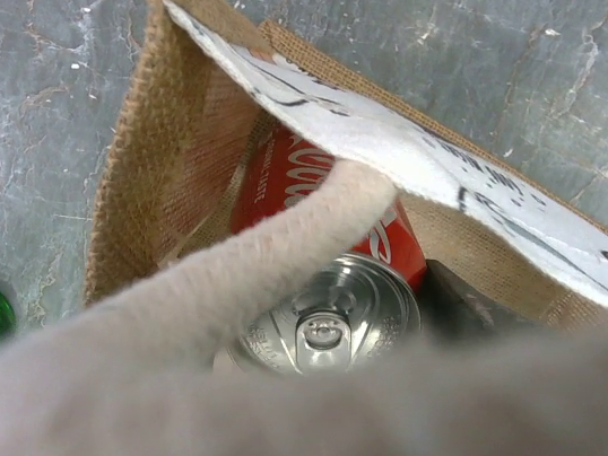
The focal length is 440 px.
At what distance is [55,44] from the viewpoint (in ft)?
0.707

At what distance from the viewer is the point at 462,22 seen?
199 mm

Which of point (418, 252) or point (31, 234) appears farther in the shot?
point (31, 234)

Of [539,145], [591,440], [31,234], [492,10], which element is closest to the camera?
[591,440]

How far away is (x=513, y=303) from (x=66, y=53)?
0.883ft

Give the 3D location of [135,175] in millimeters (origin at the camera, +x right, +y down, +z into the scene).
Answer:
(-33, -10, 88)

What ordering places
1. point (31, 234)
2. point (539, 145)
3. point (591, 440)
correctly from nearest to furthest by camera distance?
point (591, 440) → point (539, 145) → point (31, 234)

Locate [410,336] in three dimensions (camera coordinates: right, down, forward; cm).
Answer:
(2.8, 2.9, 11.7)

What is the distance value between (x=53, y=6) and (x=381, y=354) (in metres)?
0.216

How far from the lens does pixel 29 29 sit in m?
0.214

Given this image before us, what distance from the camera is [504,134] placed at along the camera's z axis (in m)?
0.216

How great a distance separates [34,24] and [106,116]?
0.052 m

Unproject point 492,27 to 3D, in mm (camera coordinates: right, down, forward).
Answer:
(89, -95, 199)

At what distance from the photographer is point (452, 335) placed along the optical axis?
10.3cm

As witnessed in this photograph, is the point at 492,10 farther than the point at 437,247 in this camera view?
No

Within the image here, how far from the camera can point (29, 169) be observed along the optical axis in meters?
0.240

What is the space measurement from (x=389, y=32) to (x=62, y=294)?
0.766ft

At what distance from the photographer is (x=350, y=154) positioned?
2.95 inches

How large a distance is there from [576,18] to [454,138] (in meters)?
0.078

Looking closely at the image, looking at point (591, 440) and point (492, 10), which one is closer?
point (591, 440)

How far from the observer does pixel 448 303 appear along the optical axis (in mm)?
107

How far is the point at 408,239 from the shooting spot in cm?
11.9

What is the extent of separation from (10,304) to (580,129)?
0.333m
